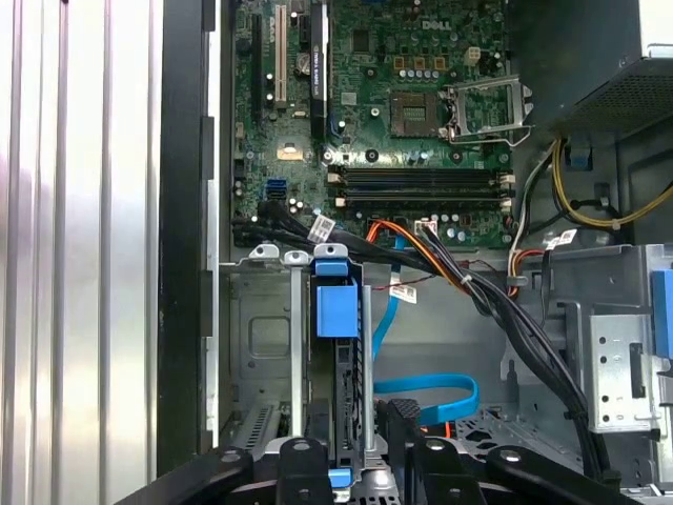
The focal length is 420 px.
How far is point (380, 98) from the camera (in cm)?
36.9
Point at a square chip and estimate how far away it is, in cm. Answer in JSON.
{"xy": [412, 109], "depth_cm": 36.9}
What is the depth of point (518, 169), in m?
0.381
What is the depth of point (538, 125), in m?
0.340
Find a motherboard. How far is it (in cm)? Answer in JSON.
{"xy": [374, 102], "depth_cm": 36.8}
